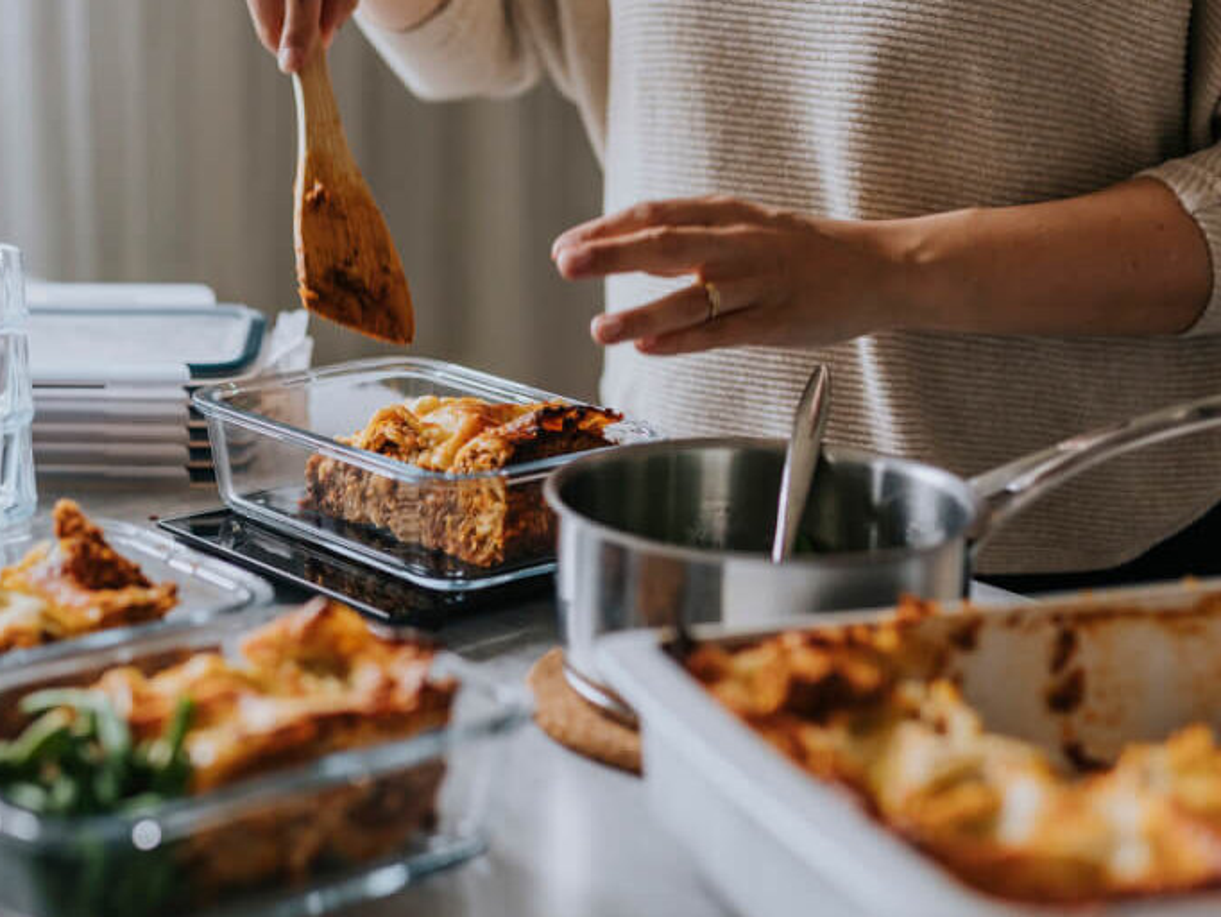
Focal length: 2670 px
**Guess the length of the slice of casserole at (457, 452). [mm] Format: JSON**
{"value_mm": 132}

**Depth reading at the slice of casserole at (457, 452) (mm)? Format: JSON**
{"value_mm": 1128}

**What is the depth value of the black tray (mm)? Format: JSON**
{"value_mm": 1119}

